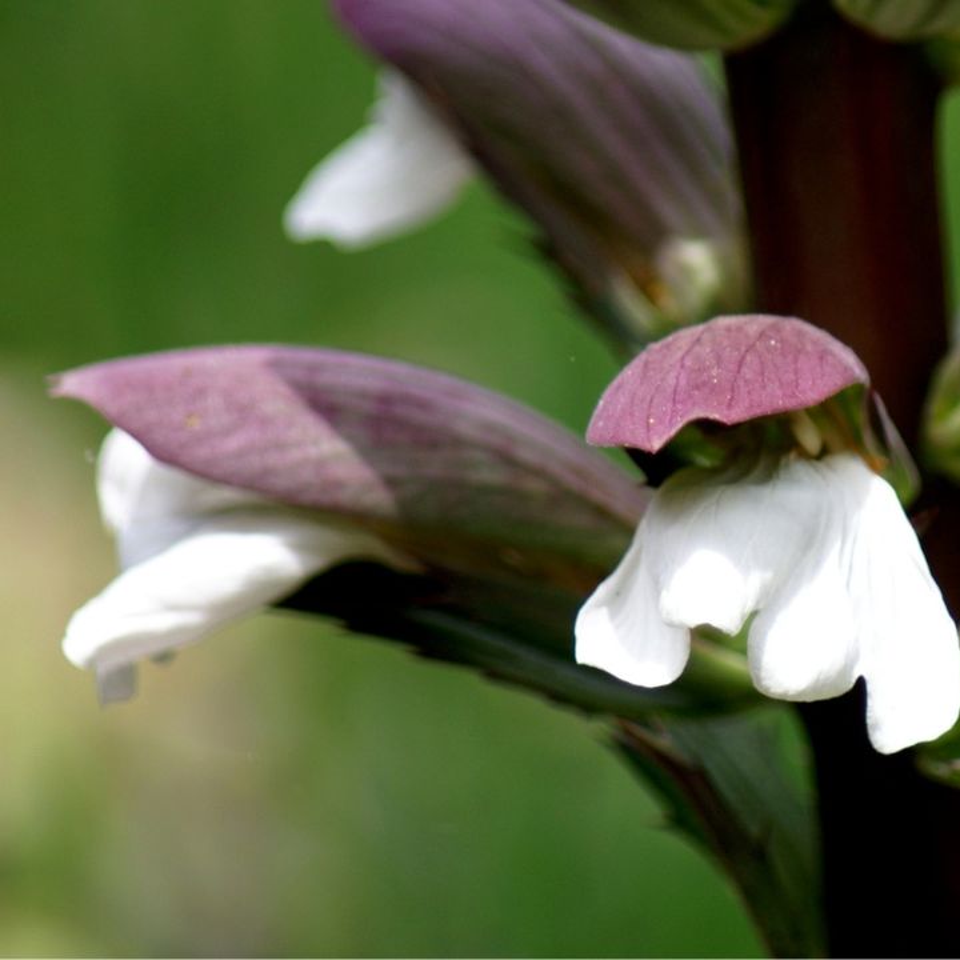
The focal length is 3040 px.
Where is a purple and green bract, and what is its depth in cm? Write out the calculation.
Position in the image: (371, 444)
Opposite edges: (59, 378), (638, 511)
Size in pixels = sqrt((638 - 59)^2 + (511 - 378)^2) = 594 px
Physical size ≈ 4.6 cm
Distance = focal length * physical size / size in pixels = 3040 * 4.6 / 594 = 23.5 cm
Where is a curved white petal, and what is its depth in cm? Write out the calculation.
Position in the image: (787, 591)
Opposite edges: (623, 558), (958, 639)
Size in pixels = sqrt((958 - 623)^2 + (639 - 558)^2) = 345 px
Physical size ≈ 2.3 cm
Distance = focal length * physical size / size in pixels = 3040 * 2.3 / 345 = 20.3 cm
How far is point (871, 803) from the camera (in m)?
0.244
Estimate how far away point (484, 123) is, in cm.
25.8
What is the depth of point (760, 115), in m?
0.244
